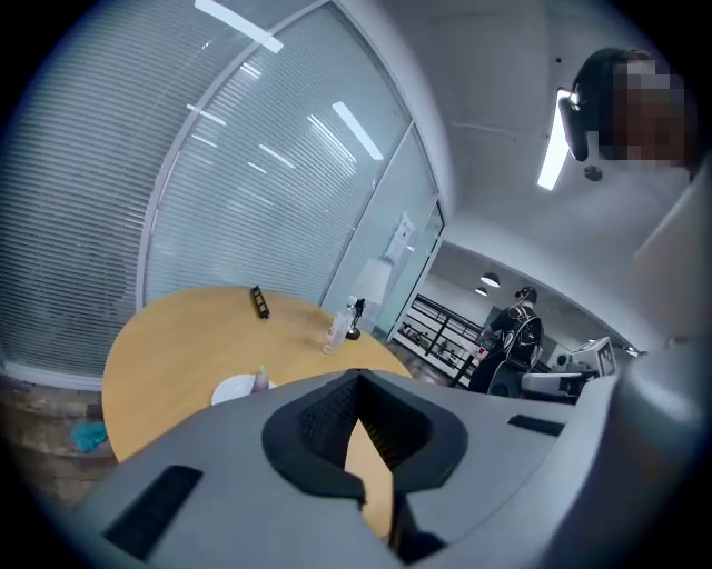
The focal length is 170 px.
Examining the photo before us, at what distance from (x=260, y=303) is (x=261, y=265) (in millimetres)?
265

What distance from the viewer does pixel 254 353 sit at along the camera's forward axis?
41.4 centimetres

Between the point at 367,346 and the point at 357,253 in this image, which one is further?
the point at 357,253

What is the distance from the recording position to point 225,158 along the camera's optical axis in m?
0.474

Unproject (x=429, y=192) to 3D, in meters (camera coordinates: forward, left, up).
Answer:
(1.761, -0.890, 1.124)

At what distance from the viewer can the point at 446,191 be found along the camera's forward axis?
1960mm

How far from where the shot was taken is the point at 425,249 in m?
2.456

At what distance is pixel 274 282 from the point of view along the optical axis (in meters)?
0.908

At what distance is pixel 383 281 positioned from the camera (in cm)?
75.0

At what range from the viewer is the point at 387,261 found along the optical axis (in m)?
1.709

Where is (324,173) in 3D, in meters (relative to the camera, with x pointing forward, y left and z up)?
(0.825, 0.173, 0.628)

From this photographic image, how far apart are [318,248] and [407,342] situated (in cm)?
283.7

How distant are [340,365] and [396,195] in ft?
4.588

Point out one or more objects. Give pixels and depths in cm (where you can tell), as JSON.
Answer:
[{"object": "person", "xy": [515, 343]}, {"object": "plate", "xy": [231, 391], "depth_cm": 26.9}]

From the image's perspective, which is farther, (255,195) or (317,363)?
(255,195)

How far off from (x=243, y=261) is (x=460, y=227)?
3.079m

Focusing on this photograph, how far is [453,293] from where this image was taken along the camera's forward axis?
4495 millimetres

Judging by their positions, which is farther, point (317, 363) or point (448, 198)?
point (448, 198)
